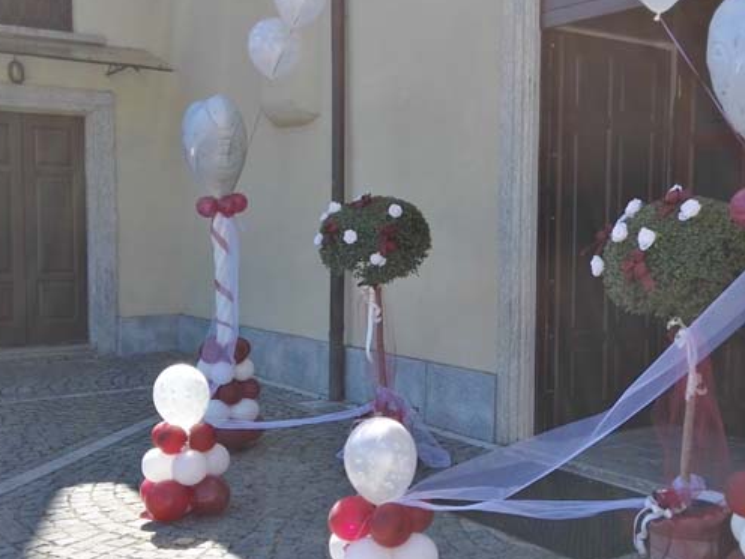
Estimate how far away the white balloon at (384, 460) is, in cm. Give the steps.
Edges: (379, 416), (379, 504)
True size ≈ 32.7 cm
Size in pixels = 504 − 416 = 88 px
Focal length ≈ 950 px
Distance from the camera = focal length × true size / size in pixels = 950 × 32.7 / 88 = 353.0 cm
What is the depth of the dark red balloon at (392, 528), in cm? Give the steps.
Edges: (391, 502), (390, 548)
True size ≈ 16.9 cm
Size in pixels = √((391 − 390)² + (548 − 502)²) = 46 px
Distance from the camera = focal length × true size / size in pixels = 950 × 16.9 / 46 = 349.0 cm
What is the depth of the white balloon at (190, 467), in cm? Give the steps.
Edges: (190, 449), (190, 486)
True size ≈ 18.9 cm
Size in pixels = 486 − 449 = 37 px
Distance from the camera = focal length × true size / size in pixels = 950 × 18.9 / 37 = 485.3 cm
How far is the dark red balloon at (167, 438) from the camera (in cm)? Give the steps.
Edges: (151, 438), (188, 438)
True size ≈ 18.9 cm
Size in pixels = 188 − 151 = 37 px
Distance from the camera = focal length × true size / size in pixels = 950 × 18.9 / 37 = 485.3 cm
